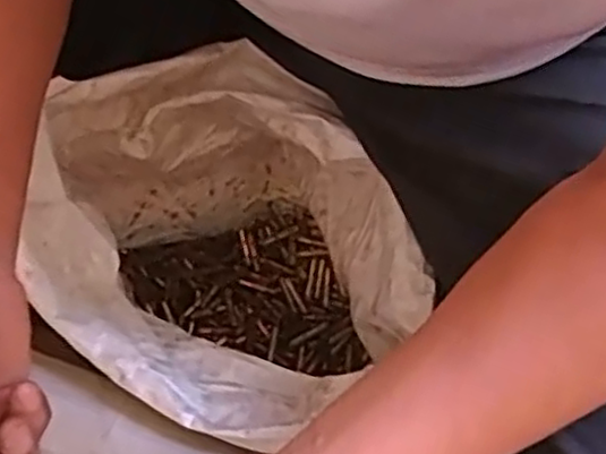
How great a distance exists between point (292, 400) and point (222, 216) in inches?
13.66

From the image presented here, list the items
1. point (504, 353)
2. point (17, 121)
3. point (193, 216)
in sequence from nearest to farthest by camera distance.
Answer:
point (504, 353), point (17, 121), point (193, 216)

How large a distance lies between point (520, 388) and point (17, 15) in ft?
1.040

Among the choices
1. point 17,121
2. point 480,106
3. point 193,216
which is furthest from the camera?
point 193,216

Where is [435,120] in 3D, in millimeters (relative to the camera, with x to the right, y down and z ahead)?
(84, -67, 488)

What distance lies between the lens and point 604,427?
37.4 cm

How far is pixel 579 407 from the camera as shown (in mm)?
349

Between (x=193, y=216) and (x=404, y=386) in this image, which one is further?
(x=193, y=216)

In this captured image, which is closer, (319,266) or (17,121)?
(17,121)

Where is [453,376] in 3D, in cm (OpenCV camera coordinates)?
(6.8, 6.7, 35.0)

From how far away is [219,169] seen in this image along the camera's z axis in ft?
2.393

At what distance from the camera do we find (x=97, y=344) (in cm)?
50.3

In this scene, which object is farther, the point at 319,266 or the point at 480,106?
the point at 319,266

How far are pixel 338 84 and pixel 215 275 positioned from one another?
0.373 meters

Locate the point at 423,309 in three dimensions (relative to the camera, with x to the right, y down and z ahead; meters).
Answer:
(0.076, 0.052, 0.491)

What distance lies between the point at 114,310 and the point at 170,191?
23.6 cm

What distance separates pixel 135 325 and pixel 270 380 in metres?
0.095

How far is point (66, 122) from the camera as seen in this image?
1.776ft

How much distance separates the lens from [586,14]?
1.070 ft

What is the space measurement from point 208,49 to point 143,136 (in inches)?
3.55

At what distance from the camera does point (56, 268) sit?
0.499 metres

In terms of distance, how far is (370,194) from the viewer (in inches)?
23.11

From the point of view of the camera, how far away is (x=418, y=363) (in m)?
0.368
